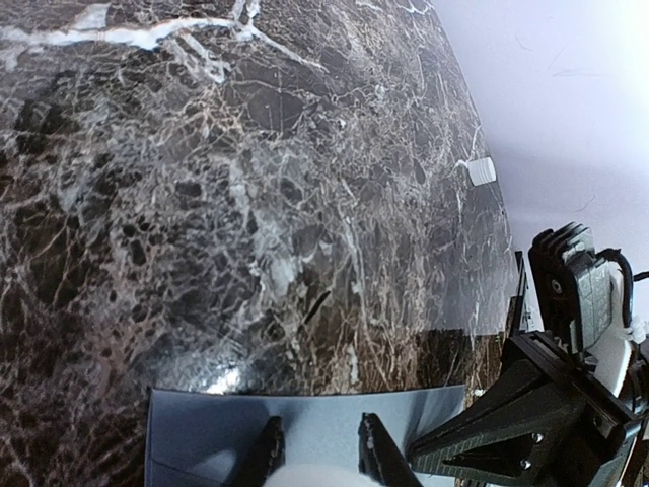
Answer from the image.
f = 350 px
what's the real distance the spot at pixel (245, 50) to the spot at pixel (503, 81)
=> 47.3 centimetres.
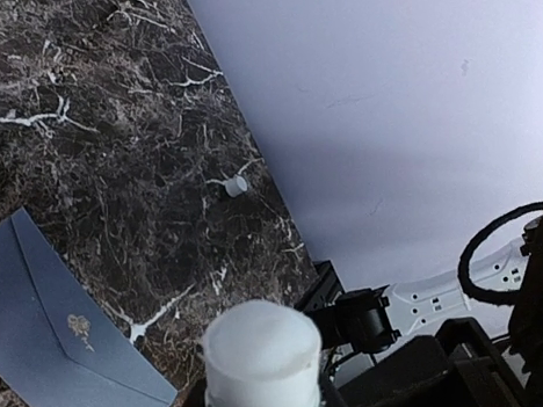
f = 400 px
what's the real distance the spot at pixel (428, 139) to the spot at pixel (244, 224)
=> 35.9 centimetres.
